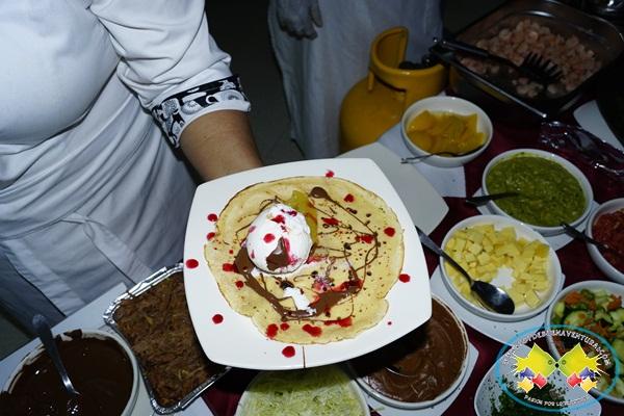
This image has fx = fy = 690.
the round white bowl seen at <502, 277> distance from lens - 93.7 cm
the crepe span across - 19.8 cm
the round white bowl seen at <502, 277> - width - 13.5 cm
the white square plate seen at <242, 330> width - 23.8 cm
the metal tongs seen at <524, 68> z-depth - 112.6 cm
